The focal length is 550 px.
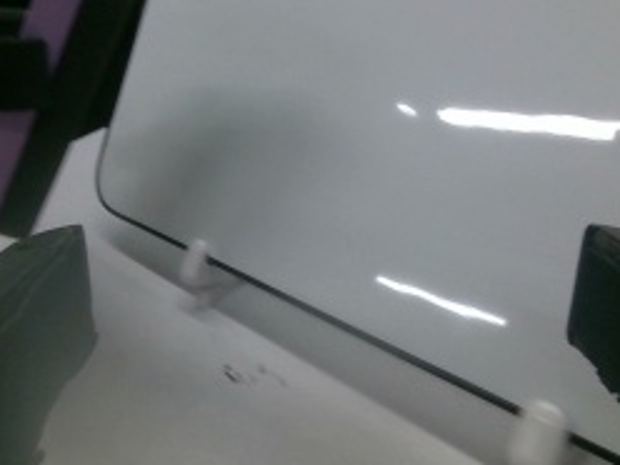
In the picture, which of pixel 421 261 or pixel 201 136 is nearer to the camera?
pixel 421 261

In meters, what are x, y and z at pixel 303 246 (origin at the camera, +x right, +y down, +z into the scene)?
(-0.003, 0.006, 0.229)

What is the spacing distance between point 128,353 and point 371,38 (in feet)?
0.596

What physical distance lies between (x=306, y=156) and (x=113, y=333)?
13.4 cm

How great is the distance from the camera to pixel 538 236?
172 mm

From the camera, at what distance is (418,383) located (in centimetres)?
21.7

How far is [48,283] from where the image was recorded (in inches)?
2.99

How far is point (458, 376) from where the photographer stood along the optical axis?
18.1 cm

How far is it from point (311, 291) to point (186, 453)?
78 mm

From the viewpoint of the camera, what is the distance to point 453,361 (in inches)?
7.19

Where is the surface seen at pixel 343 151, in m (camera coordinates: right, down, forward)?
(0.014, -0.034, 0.224)

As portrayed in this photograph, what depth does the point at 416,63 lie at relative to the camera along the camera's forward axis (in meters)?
0.210

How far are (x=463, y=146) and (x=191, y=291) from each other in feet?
0.535

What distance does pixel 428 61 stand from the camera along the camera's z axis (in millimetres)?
206

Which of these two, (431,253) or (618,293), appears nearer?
(618,293)

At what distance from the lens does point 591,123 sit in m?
0.168

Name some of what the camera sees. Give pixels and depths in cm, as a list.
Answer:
- board [503, 63]: 18.8 cm
- eraser [88, 58]: 17.2 cm

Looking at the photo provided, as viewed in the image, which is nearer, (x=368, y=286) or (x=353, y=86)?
(x=368, y=286)
